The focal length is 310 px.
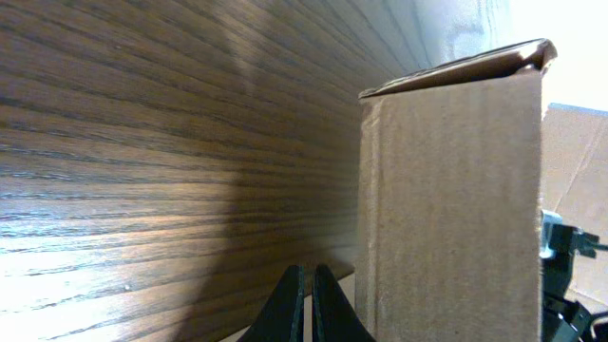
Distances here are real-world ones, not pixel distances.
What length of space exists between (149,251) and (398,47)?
18.8cm

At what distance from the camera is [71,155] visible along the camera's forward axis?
0.083 meters

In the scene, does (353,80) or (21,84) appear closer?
(21,84)

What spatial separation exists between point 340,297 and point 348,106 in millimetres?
132

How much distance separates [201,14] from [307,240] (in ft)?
0.475

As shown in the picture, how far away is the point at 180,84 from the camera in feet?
0.327

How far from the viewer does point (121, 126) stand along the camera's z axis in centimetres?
9.0

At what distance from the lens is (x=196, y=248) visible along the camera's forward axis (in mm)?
130

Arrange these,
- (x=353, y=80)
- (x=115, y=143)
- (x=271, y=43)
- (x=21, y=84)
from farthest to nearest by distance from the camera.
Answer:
1. (x=353, y=80)
2. (x=271, y=43)
3. (x=115, y=143)
4. (x=21, y=84)

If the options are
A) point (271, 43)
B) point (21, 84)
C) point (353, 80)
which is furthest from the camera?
point (353, 80)

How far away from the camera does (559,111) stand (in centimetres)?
75.6

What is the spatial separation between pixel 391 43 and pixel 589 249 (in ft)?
0.861

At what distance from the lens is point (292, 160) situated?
159 mm

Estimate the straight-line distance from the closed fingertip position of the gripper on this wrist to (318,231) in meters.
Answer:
0.114

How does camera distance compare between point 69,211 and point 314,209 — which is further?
point 314,209

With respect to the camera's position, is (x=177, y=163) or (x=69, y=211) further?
(x=177, y=163)

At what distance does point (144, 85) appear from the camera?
0.300 ft

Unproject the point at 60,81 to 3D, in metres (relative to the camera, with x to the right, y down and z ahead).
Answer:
(-0.061, -0.022, 0.076)

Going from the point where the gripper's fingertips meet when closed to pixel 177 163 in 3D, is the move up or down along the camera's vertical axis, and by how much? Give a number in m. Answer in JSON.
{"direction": "up", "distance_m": 0.036}

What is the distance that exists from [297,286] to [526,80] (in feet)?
0.246

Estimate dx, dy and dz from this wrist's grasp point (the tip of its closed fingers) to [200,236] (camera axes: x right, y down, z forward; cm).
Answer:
(-4.3, -0.7, 3.4)

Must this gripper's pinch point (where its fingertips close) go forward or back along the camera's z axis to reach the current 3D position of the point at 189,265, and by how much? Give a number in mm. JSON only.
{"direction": "forward", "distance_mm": 35}

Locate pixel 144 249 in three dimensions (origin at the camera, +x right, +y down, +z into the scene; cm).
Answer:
(-5.8, 2.8, 11.1)

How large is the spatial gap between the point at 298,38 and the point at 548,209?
0.872 metres

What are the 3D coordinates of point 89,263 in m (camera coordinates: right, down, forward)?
(-0.069, 0.029, 0.097)

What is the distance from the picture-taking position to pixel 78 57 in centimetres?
7.7

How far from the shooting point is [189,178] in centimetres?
11.5
